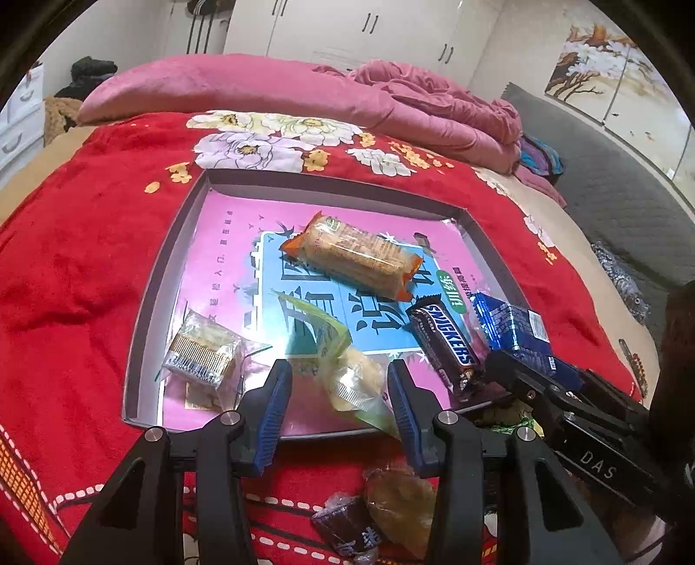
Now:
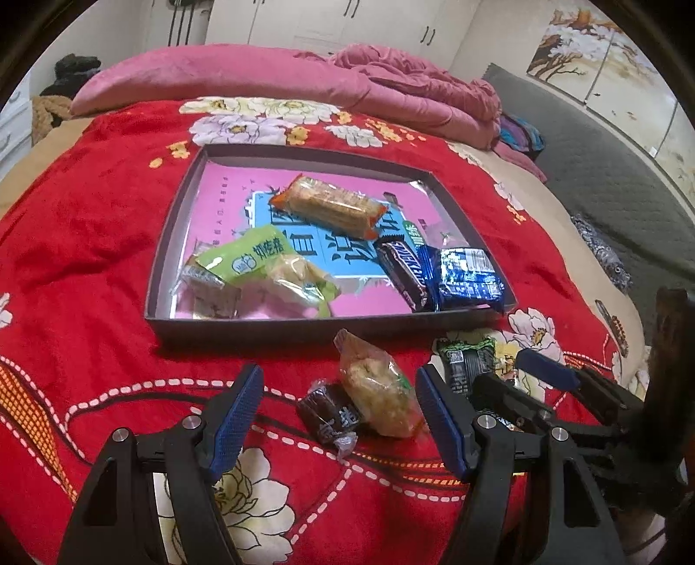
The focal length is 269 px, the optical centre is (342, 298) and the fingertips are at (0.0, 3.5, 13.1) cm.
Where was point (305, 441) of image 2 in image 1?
[321, 551]
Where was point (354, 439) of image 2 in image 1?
[376, 552]
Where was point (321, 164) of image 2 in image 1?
[343, 197]
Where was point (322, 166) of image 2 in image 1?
[344, 200]
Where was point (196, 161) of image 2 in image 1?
[195, 189]
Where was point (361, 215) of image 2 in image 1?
[393, 272]
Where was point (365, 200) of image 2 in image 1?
[396, 250]
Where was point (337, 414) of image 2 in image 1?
[359, 535]
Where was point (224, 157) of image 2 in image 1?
[229, 186]
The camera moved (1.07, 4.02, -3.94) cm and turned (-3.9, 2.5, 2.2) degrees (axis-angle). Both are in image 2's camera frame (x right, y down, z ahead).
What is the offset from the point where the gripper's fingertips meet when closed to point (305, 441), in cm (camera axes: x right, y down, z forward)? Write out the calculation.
Same point in image 1: (321, 551)
Lens distortion: too large to triangulate
Estimated depth ≈ 13.6 cm
Right of the camera ≈ -2.1 cm
Down from the camera ≈ 8.1 cm
From the fingertips = (right, down, depth) − fingertips = (-2.1, 8.1, 13.6) − (0.0, 3.5, 13.1) = (-2.1, 4.6, 0.5) cm
Between the fingers? no
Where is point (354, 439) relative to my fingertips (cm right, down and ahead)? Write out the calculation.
Same point in image 1: (376, 552)
Lens distortion: too large to triangulate
Estimated depth ≈ 13.3 cm
Right of the camera ≈ 0.7 cm
Down from the camera ≈ 7.7 cm
From the fingertips = (right, down, depth) − fingertips = (0.7, 7.7, 13.3) − (0.0, 3.5, 13.1) = (0.7, 4.2, 0.2) cm
Between the fingers? no
